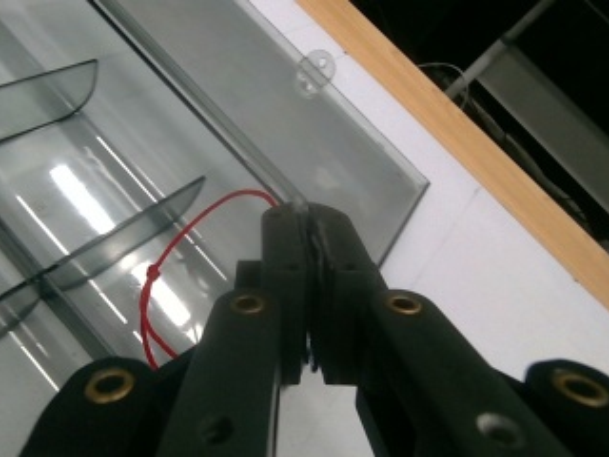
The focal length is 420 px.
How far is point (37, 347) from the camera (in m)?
0.118
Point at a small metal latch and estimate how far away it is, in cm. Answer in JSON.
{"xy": [316, 65], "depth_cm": 24.9}
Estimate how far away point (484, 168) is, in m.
0.306
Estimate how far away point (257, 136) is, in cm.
19.9
